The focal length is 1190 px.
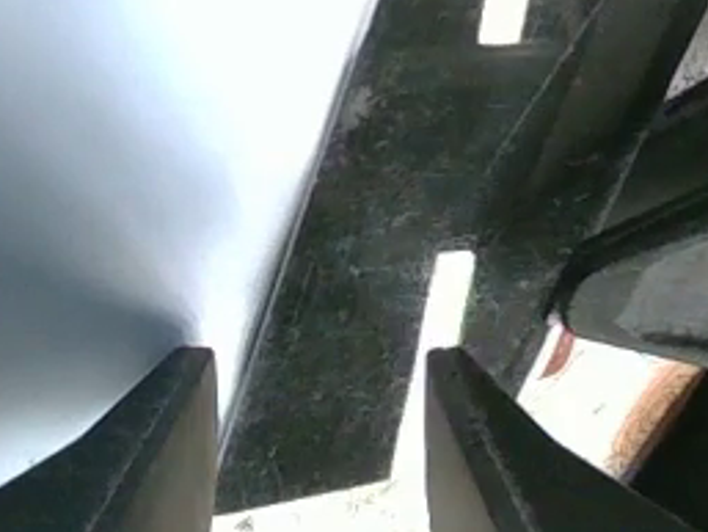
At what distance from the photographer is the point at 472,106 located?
14.6 cm

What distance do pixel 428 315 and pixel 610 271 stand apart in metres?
0.03

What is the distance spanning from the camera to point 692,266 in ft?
0.53

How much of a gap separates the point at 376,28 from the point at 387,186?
2.3 centimetres

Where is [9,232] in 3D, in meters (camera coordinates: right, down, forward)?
(-0.033, -0.003, 0.114)

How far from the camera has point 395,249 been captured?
0.15 metres

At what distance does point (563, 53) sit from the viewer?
149 millimetres

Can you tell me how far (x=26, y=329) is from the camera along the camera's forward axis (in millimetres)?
122

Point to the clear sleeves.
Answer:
[48, 169]

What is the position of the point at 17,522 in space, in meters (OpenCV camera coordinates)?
(-0.025, 0.019, 0.088)

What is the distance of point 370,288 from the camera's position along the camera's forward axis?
0.513 ft

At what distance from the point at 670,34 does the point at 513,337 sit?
51mm

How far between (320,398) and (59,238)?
5.7 cm

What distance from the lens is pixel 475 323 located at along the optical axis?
0.570 feet

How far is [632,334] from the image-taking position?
17.3cm
